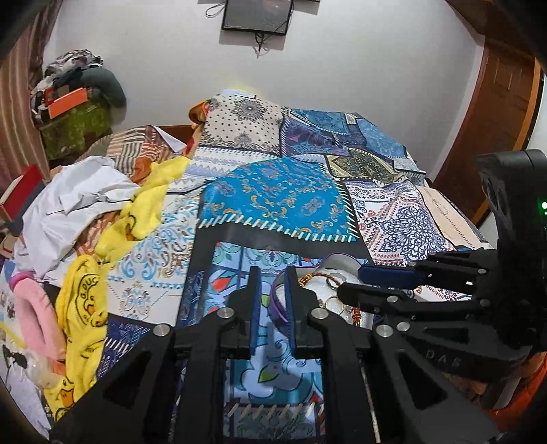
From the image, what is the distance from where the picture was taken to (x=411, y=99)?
1278 millimetres

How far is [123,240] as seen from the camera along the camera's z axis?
1.073ft

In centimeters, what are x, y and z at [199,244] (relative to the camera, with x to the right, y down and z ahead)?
(-8.9, 2.8, 23.6)

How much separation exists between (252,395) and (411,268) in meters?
0.163

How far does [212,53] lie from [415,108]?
1.675 m

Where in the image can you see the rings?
(330, 302)

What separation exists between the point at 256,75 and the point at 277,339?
1.468 metres

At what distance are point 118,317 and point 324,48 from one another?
1623 mm

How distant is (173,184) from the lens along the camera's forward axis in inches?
14.79

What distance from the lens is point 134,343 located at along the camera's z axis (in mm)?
160

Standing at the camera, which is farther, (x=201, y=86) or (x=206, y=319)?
(x=201, y=86)

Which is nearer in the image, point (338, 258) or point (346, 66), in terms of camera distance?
point (338, 258)

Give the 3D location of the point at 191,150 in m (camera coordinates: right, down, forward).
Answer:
(-0.240, -0.202, 0.554)

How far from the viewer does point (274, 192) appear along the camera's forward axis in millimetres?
316

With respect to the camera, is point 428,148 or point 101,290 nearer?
point 101,290

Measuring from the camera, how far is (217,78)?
3.726 feet

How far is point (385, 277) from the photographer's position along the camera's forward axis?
149 millimetres

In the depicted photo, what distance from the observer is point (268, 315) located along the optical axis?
179 mm

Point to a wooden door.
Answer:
(496, 120)
